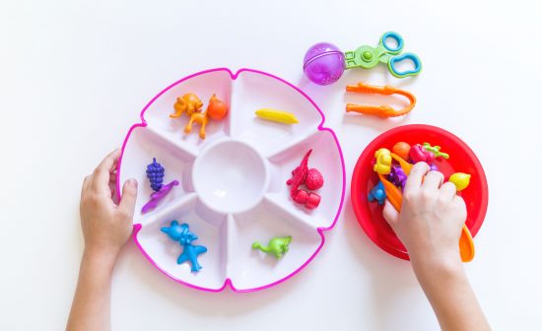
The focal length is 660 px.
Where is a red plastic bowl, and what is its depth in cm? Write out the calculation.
Location: (444, 166)
Edge pixels: (352, 205), (477, 160)
Span in pixels = √((477 − 352)² + (205 − 160)²) = 133 px
Real span ≈ 15.8 cm
Distance = focal length × real span / span in pixels = 660 × 15.8 / 133 = 78.4 cm
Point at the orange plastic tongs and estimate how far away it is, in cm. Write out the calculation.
Location: (398, 202)
Edge pixels: (378, 173), (473, 254)
Span in pixels = √((473 − 378)² + (254 − 173)²) = 125 px
Real span ≈ 14.2 cm
Distance = focal length × real span / span in pixels = 660 × 14.2 / 125 = 75.0 cm
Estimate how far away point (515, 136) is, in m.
0.818
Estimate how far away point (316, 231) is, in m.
0.764
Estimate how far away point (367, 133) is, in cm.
80.2
